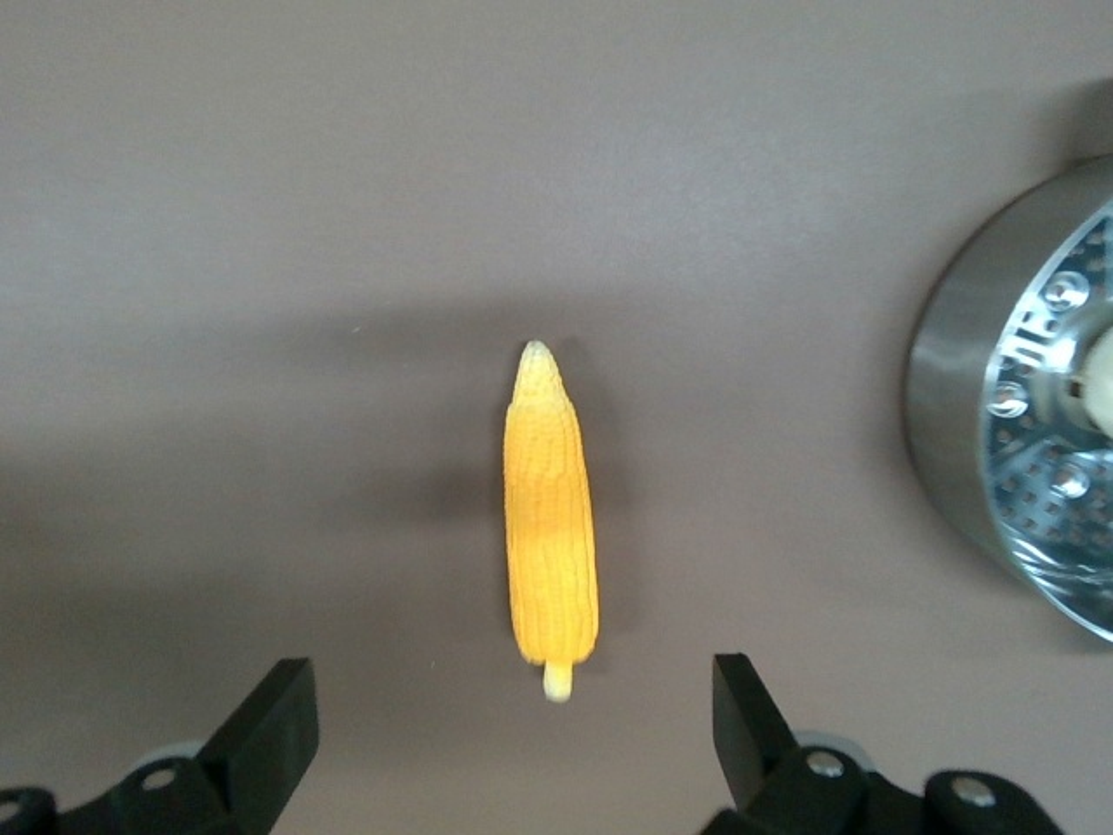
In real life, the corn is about 214 mm long.
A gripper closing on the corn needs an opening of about 48 mm.
